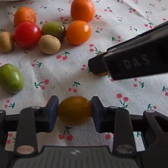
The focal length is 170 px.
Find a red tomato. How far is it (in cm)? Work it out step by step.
Pixel: (27, 34)
Opposite edges: (23, 49), (31, 21)
Size in the image = sqrt((31 - 23)^2 + (49 - 21)^2) = 29 px
True size ≈ 3.9 cm
Distance from the camera = focal length * true size / size in the image = 170 * 3.9 / 29 = 22.9 cm
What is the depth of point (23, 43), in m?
0.220
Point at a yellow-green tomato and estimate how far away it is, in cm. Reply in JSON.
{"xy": [74, 110], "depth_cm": 13.6}
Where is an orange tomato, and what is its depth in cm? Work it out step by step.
Pixel: (78, 32)
Opposite edges: (68, 42), (87, 23)
Size in the image = sqrt((87 - 68)^2 + (42 - 23)^2) = 27 px
True size ≈ 3.8 cm
Distance from the camera = focal length * true size / size in the image = 170 * 3.8 / 27 = 23.9 cm
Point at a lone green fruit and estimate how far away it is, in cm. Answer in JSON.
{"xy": [9, 78], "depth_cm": 17.5}
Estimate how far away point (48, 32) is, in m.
0.228
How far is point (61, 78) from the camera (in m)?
0.198
